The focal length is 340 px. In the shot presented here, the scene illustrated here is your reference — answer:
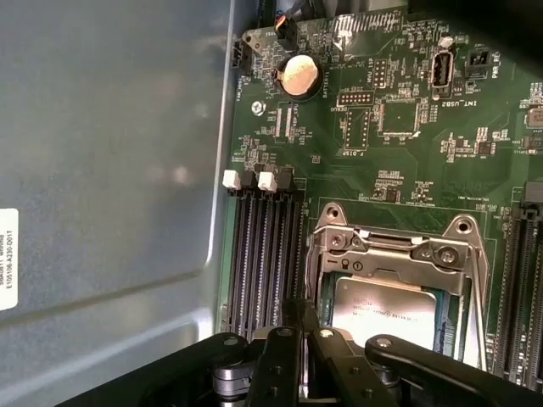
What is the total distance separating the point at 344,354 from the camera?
99 mm

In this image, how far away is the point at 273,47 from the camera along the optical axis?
175 millimetres

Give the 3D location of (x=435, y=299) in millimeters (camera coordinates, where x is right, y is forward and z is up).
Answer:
(66, 135, -37)

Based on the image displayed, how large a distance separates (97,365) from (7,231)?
6.5 cm

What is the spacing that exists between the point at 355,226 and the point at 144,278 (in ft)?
0.317

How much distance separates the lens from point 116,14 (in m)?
0.120

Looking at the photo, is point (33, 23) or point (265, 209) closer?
point (33, 23)

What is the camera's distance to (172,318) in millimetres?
165

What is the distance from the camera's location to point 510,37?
13.0 centimetres

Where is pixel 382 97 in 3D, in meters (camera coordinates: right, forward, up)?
(0.050, 0.151, 0.050)

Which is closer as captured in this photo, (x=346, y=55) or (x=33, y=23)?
(x=33, y=23)

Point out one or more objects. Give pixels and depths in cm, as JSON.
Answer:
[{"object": "motherboard", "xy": [399, 170], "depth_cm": 14.8}, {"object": "wall sticker", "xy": [7, 259], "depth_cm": 9.7}]

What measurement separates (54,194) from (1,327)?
0.042m

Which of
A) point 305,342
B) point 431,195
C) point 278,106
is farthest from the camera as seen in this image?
point 278,106

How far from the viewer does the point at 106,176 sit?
0.124 metres

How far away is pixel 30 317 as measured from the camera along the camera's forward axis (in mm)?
105

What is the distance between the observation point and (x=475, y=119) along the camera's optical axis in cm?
13.5

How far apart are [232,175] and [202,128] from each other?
0.095ft
